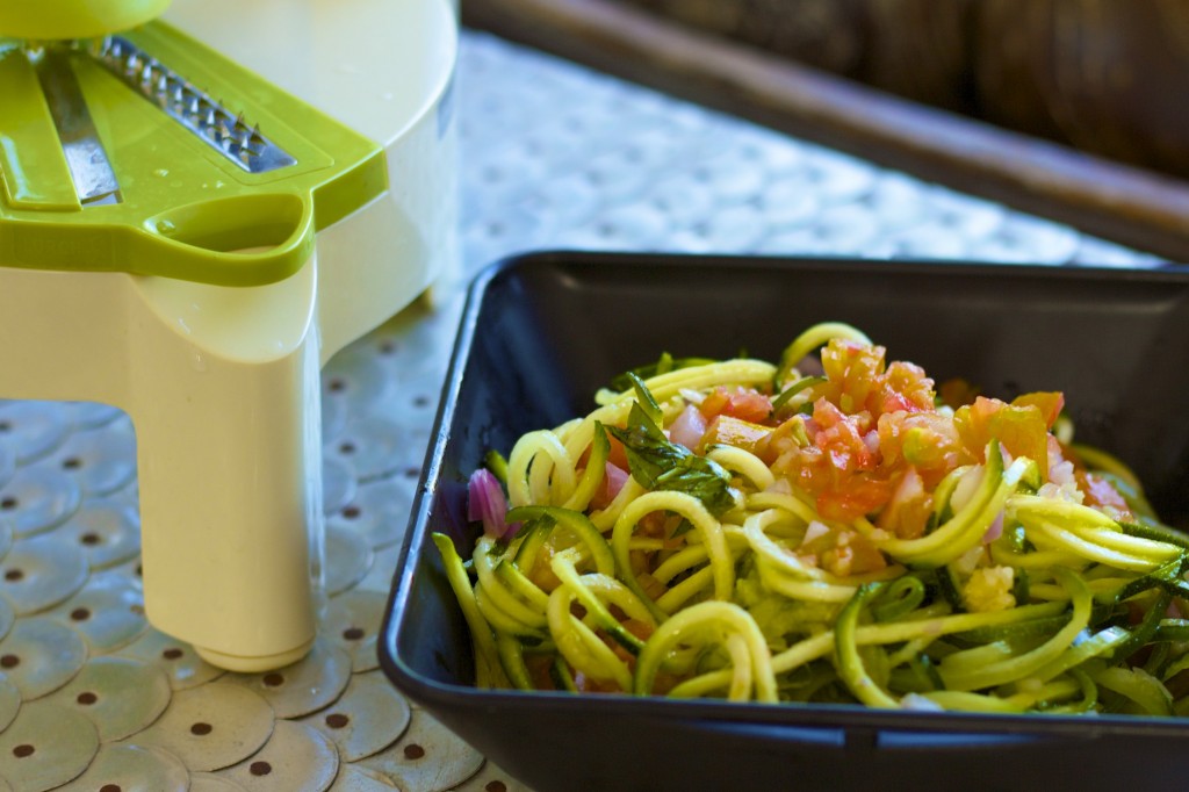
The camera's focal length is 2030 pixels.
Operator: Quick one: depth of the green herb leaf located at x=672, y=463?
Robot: 39.3 cm
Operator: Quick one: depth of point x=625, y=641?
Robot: 37.2 cm
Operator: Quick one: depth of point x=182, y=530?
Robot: 40.2 cm
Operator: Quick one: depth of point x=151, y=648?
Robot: 43.3 cm
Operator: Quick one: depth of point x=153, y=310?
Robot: 38.7 cm
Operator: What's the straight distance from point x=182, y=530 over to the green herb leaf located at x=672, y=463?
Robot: 9.8 cm
